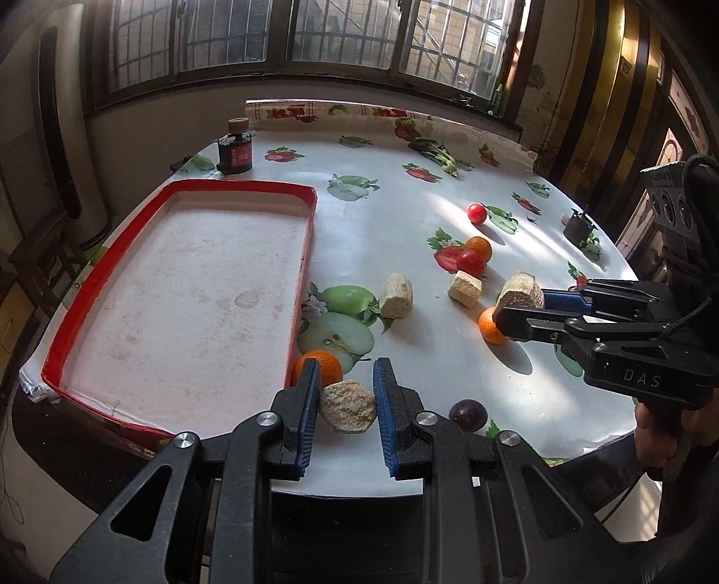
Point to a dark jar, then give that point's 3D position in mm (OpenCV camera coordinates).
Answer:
(234, 151), at (-177, -228, 373)

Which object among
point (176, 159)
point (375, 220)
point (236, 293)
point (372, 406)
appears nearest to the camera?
point (372, 406)

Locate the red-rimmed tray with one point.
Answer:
(296,286)

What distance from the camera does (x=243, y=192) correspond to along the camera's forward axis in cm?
32.6

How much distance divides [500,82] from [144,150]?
85.84 inches

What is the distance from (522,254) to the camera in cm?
35.3

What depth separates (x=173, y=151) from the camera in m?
1.293

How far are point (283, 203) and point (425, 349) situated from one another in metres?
0.248

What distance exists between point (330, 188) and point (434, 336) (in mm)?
272

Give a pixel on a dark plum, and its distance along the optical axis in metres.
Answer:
[468,414], 0.166 metres

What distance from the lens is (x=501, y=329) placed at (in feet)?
0.500

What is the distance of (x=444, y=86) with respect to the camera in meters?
1.116

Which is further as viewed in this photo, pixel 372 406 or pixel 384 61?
pixel 384 61

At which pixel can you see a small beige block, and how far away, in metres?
[348,405], 0.105 metres

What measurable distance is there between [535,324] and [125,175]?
2188 millimetres

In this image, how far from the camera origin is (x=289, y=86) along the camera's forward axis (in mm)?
1102

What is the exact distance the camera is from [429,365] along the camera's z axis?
211 mm

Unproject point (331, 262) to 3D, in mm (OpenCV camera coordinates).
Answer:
(-14, -33, 279)

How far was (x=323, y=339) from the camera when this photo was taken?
8.51 inches

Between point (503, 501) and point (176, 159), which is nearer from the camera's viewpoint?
point (503, 501)

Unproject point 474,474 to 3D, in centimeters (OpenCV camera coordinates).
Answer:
(3.8, 5.3, 6.2)

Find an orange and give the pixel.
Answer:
(321, 365)
